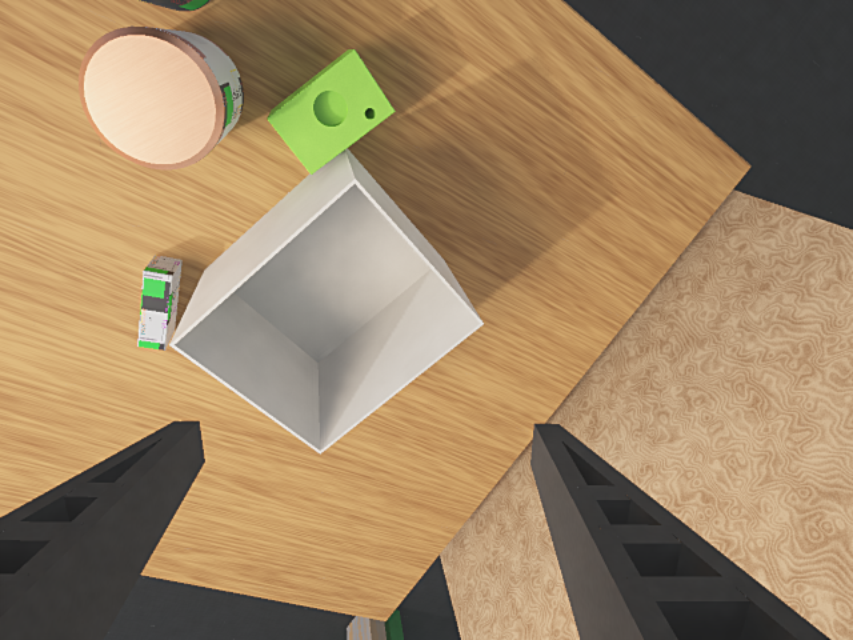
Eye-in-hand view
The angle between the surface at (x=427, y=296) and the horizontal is 90°.
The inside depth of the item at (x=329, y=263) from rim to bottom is 127 millimeters.
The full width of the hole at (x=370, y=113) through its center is 8 millimeters.
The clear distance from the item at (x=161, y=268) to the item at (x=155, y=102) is 98 millimeters.
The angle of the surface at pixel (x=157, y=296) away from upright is 90°.
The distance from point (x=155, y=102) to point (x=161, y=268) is 160 millimeters.
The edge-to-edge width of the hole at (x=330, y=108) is 23 millimeters.
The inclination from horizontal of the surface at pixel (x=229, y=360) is 90°.
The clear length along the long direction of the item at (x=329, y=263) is 156 millimeters.
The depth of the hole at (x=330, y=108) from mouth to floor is 9 millimeters.
